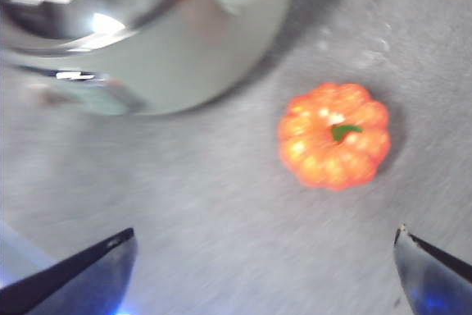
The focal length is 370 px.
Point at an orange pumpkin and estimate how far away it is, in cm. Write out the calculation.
Pixel: (334, 137)
Edges: (279, 136), (389, 136)
Size in the image = 389 - 279 = 110 px
Physical size ~ 8.0 cm
Distance from the camera = focal length * physical size / size in the image = 370 * 8.0 / 110 = 26.9 cm
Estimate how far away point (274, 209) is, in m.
0.315
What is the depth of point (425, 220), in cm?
28.5
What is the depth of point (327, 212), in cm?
30.4
